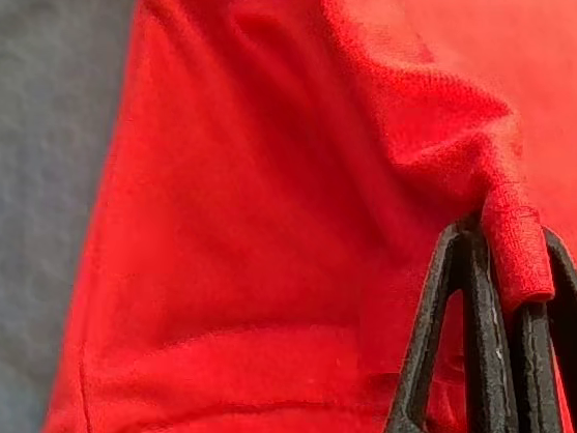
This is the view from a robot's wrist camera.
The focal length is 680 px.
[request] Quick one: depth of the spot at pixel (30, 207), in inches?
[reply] 6.1
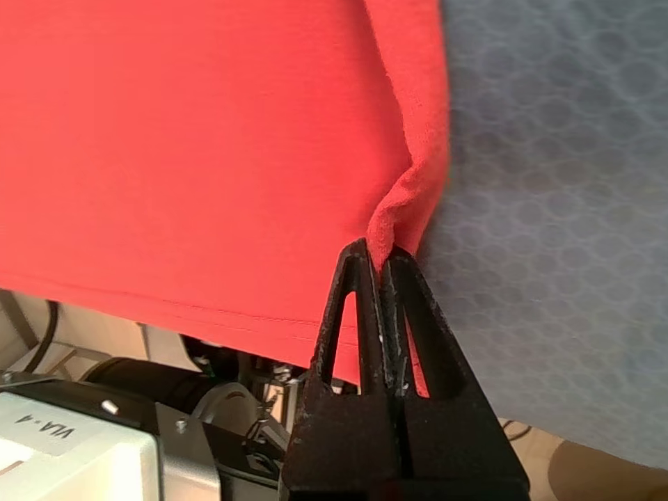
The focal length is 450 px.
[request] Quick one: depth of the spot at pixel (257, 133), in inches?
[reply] 5.2
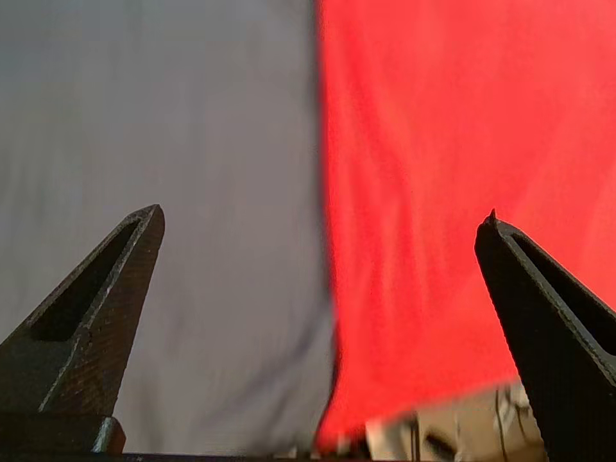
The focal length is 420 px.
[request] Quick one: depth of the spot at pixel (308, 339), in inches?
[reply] 10.2
